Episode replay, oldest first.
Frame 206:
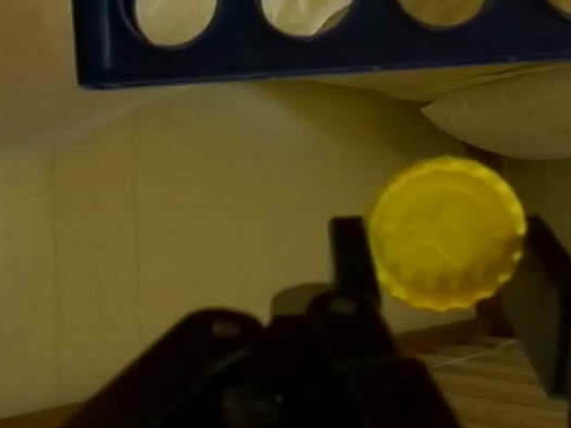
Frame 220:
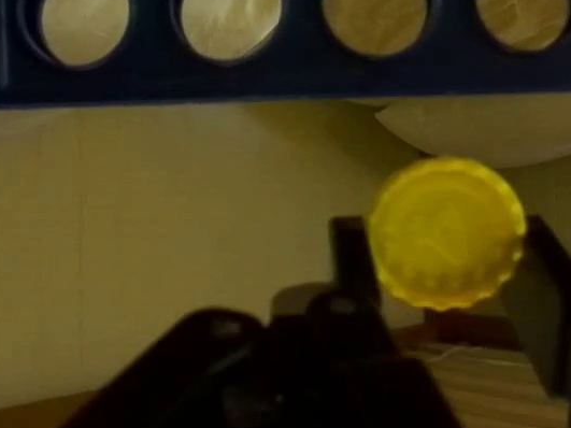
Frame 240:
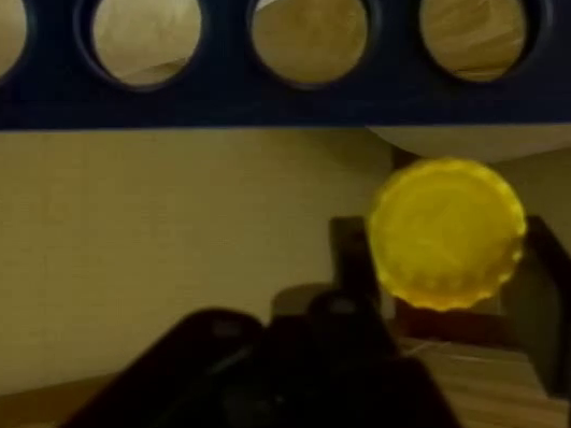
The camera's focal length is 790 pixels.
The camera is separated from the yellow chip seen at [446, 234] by 16 centimetres.
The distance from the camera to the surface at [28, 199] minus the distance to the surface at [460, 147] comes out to -28 centimetres.
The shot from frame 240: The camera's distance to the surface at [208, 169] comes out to 165 centimetres.
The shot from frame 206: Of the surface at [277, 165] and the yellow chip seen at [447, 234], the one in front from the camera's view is the yellow chip seen at [447, 234].
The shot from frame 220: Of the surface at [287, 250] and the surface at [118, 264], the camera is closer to the surface at [118, 264].
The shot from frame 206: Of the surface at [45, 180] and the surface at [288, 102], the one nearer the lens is the surface at [45, 180].
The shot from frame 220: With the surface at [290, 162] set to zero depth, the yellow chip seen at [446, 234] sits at -162 centimetres.
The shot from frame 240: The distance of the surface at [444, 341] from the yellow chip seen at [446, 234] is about 181 centimetres.
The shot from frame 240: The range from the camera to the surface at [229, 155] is 169 centimetres.
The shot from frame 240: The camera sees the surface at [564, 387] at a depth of 14 centimetres.
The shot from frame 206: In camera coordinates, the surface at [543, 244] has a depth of 15 centimetres.
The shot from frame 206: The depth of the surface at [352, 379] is 10 centimetres.
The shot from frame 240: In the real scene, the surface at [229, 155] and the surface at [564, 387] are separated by 157 centimetres, point to point.
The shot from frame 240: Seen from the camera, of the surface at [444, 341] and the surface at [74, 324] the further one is the surface at [444, 341].
